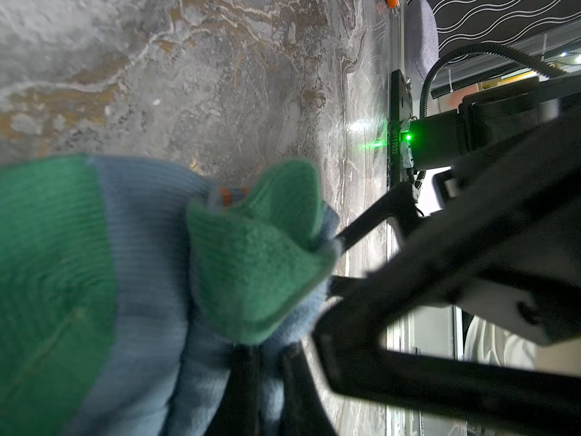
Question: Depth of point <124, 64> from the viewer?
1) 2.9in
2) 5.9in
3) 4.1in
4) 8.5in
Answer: 1

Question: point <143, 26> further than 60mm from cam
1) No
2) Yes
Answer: 2

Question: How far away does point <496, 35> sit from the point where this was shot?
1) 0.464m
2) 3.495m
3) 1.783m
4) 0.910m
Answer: 1

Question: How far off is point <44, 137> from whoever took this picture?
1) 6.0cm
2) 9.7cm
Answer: 1

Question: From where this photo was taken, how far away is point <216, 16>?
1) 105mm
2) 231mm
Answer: 1

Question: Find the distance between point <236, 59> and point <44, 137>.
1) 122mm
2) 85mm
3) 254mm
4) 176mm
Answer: 2

